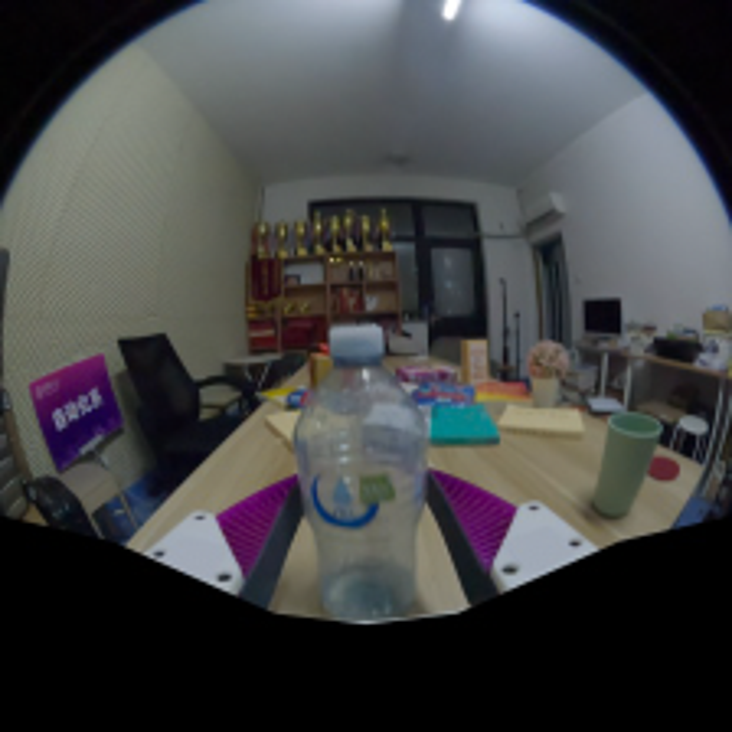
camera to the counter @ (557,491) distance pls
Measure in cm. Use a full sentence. Judging by eye, the counter @ (557,491) is 28.8 cm from the camera.
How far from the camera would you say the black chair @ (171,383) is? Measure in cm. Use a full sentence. The black chair @ (171,383) appears at a camera distance of 126.3 cm.
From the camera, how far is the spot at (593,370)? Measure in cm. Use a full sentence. The camera is separated from the spot at (593,370) by 186.5 cm.
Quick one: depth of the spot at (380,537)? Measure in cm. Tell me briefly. The depth of the spot at (380,537) is 12.9 cm.
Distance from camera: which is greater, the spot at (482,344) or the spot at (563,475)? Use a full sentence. Looking at the spot at (482,344) and the spot at (563,475), the one further back is the spot at (482,344).
